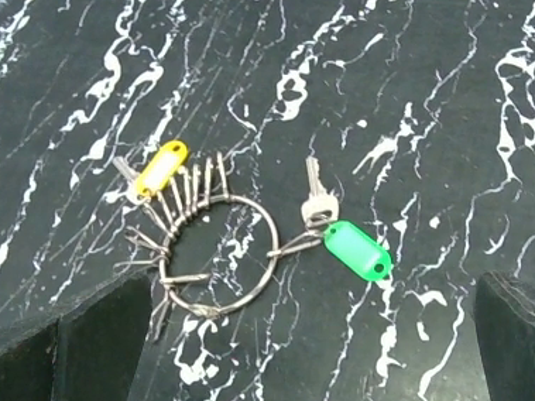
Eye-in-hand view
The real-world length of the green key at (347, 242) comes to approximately 4.9 centimeters.
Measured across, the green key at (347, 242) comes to 2.2 centimeters.
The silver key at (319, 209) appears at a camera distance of 36.3 centimeters.
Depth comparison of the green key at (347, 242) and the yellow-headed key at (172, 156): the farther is the yellow-headed key.
